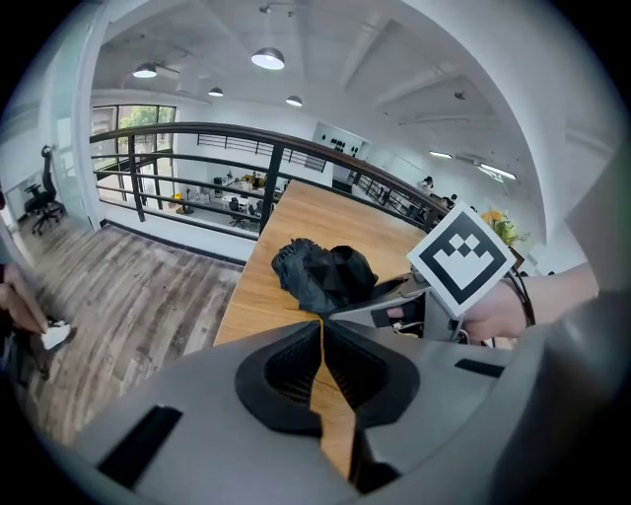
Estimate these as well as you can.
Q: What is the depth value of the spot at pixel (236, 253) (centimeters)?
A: 108.0 cm
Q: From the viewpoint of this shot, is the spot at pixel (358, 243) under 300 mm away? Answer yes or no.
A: No
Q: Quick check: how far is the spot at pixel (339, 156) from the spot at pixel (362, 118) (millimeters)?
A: 5536 mm
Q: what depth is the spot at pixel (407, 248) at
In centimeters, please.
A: 60.9 cm
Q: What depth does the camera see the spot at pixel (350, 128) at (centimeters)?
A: 449.0 cm
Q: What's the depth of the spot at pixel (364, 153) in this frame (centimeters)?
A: 533.2 cm
